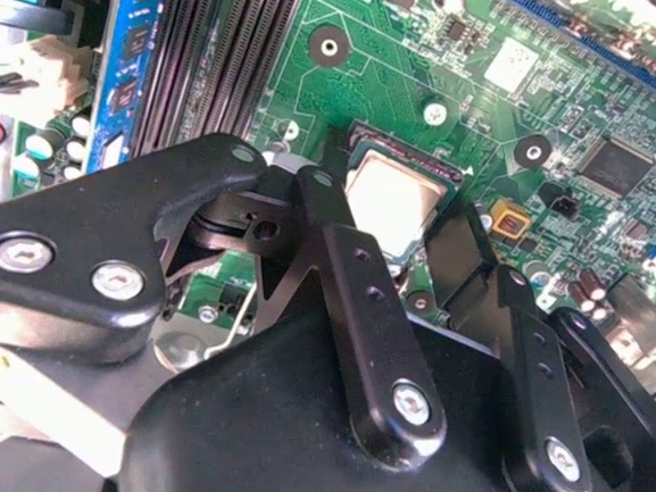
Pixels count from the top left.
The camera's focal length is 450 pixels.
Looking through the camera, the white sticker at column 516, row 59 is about 5 inches away.
